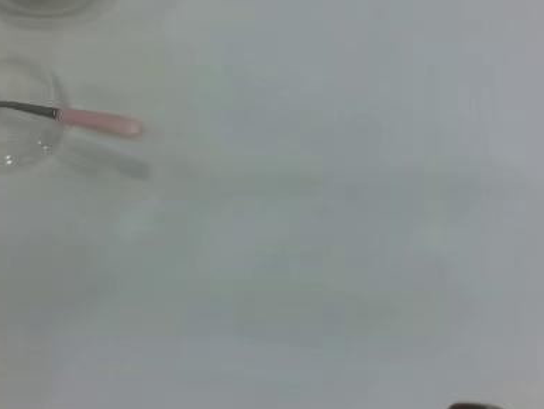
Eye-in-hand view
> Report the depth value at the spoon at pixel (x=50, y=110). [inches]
21.7
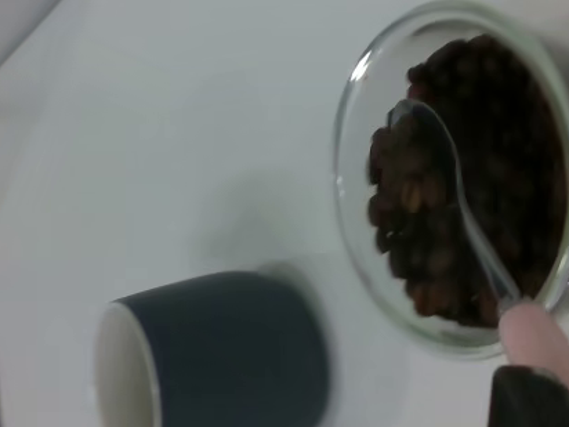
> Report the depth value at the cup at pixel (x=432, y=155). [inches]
8.7
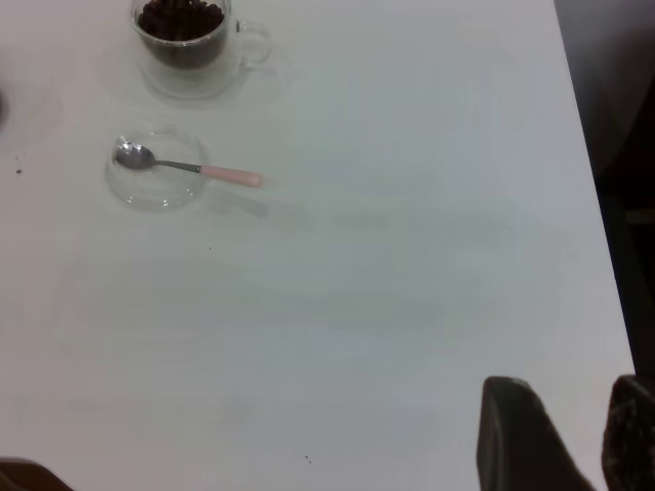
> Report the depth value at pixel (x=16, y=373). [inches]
18.2
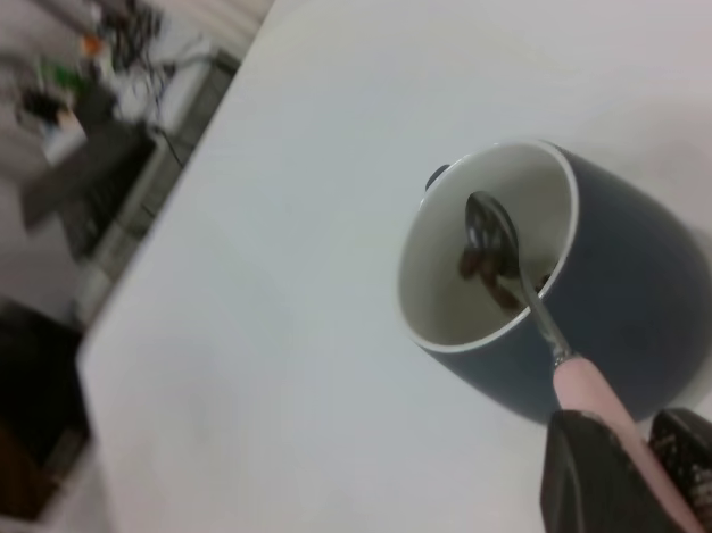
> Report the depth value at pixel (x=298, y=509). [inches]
15.1
